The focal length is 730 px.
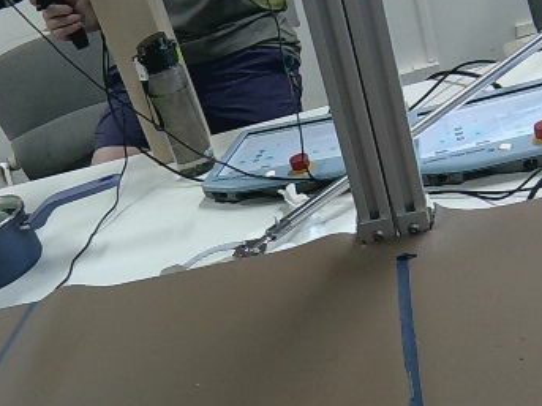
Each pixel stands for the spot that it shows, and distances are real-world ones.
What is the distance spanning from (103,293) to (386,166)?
328 millimetres

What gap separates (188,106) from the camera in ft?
4.123

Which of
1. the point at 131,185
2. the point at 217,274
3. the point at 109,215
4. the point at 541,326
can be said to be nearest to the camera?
the point at 541,326

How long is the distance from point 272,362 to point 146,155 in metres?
0.913

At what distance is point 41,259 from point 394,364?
76.0 centimetres

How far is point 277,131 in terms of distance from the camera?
1.252 meters

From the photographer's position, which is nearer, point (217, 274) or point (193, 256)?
point (217, 274)

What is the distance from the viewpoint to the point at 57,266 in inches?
43.35

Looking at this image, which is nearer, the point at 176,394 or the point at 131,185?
the point at 176,394

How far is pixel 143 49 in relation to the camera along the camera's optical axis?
3.999 ft

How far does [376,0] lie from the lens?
0.581 m

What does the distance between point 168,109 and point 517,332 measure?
840mm

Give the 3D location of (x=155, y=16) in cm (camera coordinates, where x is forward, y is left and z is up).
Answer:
(125.3, 19.4, 31.1)

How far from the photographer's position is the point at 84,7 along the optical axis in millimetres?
1302

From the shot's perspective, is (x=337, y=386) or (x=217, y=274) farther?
(x=217, y=274)

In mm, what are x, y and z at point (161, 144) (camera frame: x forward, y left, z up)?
(1305, 194, 103)

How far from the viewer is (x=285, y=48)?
5.145ft

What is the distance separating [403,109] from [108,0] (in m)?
0.765

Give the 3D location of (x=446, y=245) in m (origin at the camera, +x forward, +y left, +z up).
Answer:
(0.650, -0.155, -0.038)

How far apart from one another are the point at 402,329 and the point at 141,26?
84.9cm

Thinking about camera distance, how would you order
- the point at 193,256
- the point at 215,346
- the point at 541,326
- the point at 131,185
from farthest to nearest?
the point at 131,185, the point at 193,256, the point at 215,346, the point at 541,326

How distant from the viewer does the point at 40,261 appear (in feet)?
3.727

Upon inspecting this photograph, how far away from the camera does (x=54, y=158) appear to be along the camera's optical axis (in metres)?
2.321
